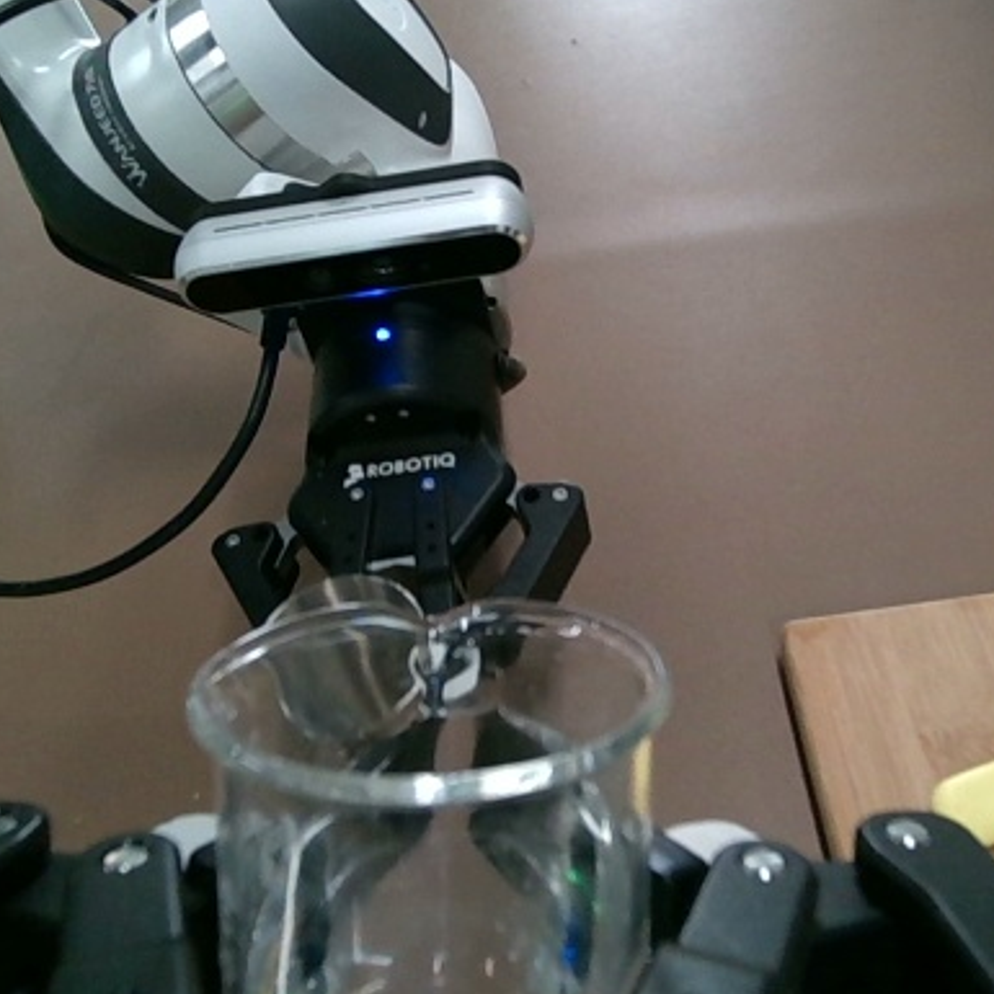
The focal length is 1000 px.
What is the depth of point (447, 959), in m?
0.100
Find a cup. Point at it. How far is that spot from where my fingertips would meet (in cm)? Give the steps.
Where the fingertips would meet: at (477, 768), depth ≈ 16.4 cm
Cup: at (429, 850), depth ≈ 10.8 cm
Forward = object depth − fingertip depth = 10.8 − 16.4 = -5.6 cm
Right of the fingertips ≈ -0.1 cm
Down from the fingertips ≈ -1.1 cm
Straight-line distance = √(forward² + right² + down²) = √((-5.6)² + (-0.1)² + (-1.1)²) = 5.7 cm
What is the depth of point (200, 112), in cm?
30.1
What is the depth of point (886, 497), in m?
0.430
